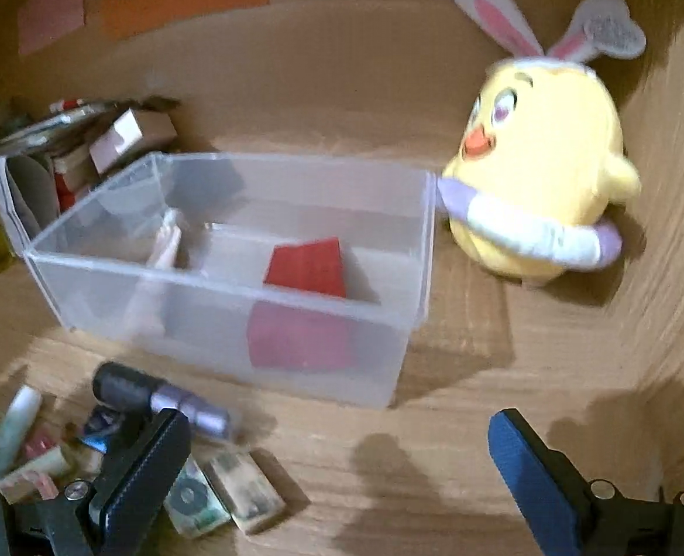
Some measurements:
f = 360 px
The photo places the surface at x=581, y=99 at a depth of 17.6 centimeters.
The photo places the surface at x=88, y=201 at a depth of 22.8 centimeters.
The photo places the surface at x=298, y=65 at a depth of 31.2 centimeters.
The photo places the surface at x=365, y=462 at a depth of 16.0 centimeters.
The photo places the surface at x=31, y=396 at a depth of 16.0 centimeters.
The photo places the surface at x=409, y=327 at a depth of 13.4 centimeters.
